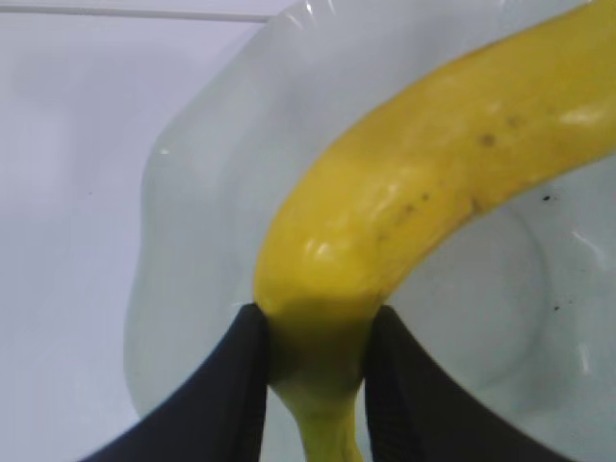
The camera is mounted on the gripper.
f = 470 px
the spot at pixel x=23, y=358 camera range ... 195 mm.
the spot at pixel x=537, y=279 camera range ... 193 mm.
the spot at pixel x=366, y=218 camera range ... 98 mm.
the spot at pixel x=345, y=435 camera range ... 123 mm.
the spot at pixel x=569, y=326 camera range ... 185 mm.
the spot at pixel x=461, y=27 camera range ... 194 mm.
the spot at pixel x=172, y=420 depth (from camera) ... 71 mm.
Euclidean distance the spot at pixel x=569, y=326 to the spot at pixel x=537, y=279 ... 21 mm.
